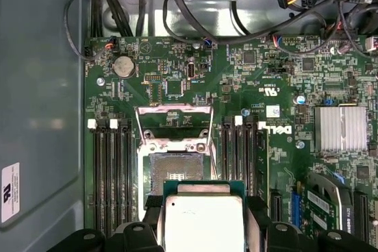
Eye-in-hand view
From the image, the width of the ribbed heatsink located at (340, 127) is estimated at 47 millimeters.
